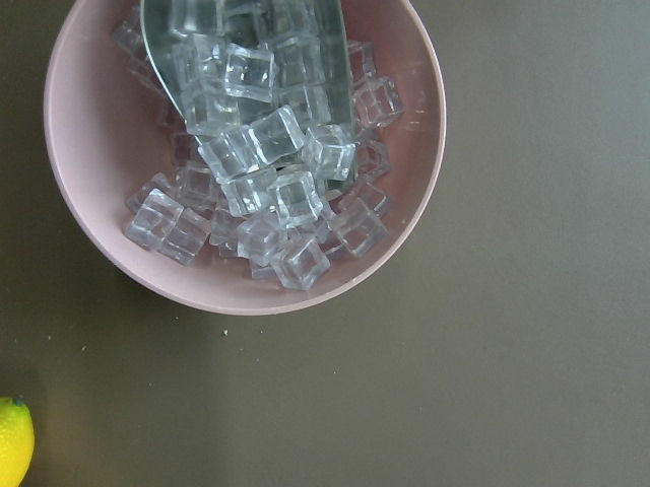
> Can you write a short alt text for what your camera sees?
A top-down view of a pink bowl of clear ice-like cubes with a metal scoop in it, on a plain grey-brown surface.
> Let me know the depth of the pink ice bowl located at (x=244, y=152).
9.7 in
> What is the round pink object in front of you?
It is a bowl.
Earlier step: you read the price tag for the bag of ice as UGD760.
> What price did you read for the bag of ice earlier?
UGD760
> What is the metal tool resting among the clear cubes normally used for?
It is normally used for scooping up loose items such as ice.
